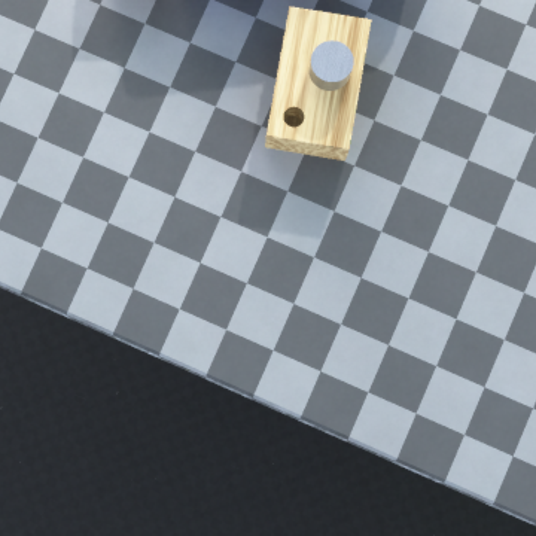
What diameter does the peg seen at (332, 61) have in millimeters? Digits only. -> 23
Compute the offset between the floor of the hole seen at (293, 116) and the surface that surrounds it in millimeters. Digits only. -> 20
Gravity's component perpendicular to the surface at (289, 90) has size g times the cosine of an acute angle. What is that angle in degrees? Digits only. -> 0
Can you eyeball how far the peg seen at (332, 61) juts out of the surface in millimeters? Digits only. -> 18
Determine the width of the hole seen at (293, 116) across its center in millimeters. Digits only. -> 11
